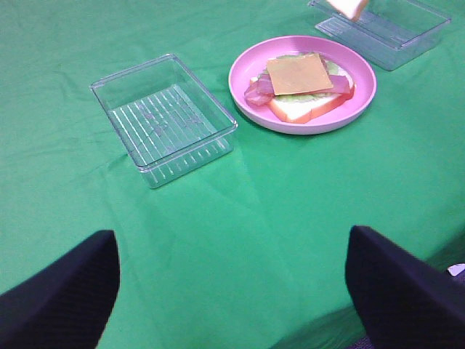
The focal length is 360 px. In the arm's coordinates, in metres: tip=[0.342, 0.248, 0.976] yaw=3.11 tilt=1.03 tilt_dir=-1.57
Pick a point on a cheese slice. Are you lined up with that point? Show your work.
Cheese slice: pixel (294, 74)
Spot straight below the gripper: below the image
Gap right in the image ≈ 0.086 m
Gap up in the image ≈ 0.369 m
Image right, in the arm's axes = (cos(yaw), sin(yaw)) = (cos(3.11), sin(3.11)) = (-1.000, 0.032)
Image up, in the arm's axes = (-sin(yaw), cos(yaw)) = (-0.032, -1.000)
Move = gap right · image right + gap up · image up = 0.086 · (-1.000, 0.032) + 0.369 · (-0.032, -1.000) = (-0.098, -0.366) m
Target = tip + move = (0.342, 0.248) + (-0.098, -0.366) = (0.244, -0.118) m
Distance to move = √((-0.098)² + (-0.366)²) = 0.379 m
Lined up (within 0.02 m)? 0.379 ≥ 0.02, so no
